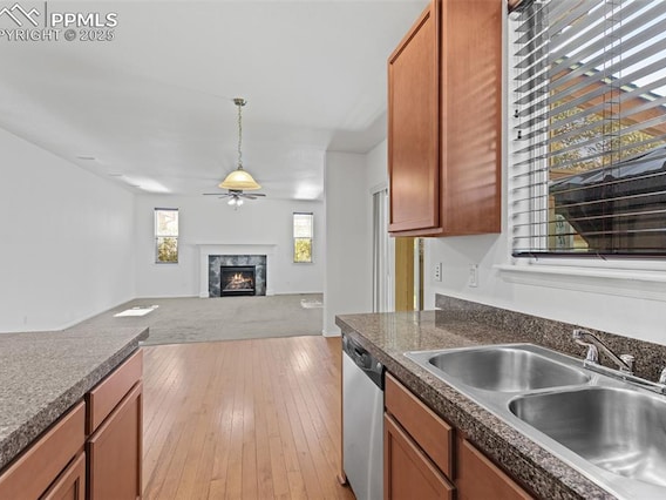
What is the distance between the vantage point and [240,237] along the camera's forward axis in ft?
34.1

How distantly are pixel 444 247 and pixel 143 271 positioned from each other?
937 centimetres

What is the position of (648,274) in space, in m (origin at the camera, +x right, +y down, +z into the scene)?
(0.99, 0.08, 1.11)

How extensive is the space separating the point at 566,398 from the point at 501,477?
0.37 metres

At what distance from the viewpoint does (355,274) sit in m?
5.51

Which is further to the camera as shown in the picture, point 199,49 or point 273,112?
point 273,112

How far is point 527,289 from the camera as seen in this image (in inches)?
63.5

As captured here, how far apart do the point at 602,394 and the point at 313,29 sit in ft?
8.28

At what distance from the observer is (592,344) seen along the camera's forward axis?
3.93 feet

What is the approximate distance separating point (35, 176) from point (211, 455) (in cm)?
498

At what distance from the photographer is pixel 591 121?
143cm

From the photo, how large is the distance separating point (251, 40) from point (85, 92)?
6.33 ft

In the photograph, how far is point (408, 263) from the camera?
4.49 meters

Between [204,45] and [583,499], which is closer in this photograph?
[583,499]

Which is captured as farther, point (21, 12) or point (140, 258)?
point (140, 258)

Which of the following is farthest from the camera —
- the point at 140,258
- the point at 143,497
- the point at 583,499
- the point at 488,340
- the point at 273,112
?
the point at 140,258

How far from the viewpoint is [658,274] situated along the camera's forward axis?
108 centimetres

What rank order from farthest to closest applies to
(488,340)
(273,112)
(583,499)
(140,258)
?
(140,258) → (273,112) → (488,340) → (583,499)

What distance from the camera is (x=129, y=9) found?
2267 mm

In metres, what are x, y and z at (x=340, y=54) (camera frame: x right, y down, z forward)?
(0.06, -1.46, 2.74)

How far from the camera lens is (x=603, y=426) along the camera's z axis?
100 cm

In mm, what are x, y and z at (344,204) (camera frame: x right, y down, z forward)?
(174, -680, 5509)

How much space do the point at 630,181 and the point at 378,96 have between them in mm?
2571
